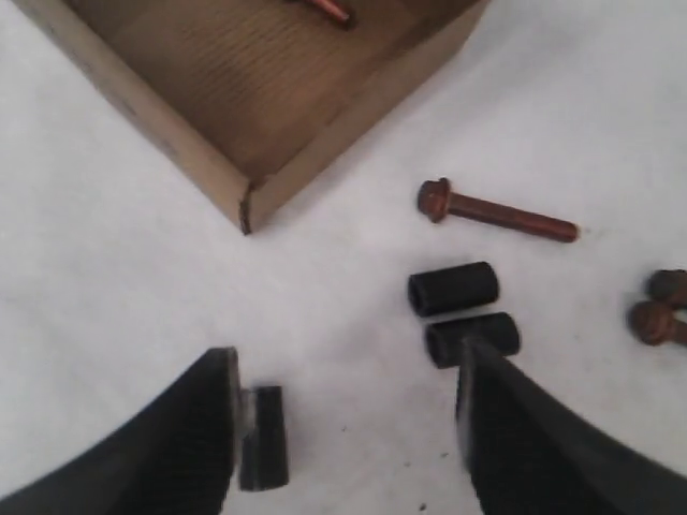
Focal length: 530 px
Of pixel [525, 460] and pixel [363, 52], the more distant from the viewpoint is pixel [363, 52].
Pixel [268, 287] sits 20.9 centimetres from the camera.
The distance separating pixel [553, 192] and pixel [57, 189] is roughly 21.1 centimetres.
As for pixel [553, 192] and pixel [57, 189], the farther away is pixel [553, 192].
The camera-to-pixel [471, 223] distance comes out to 23.4 centimetres.
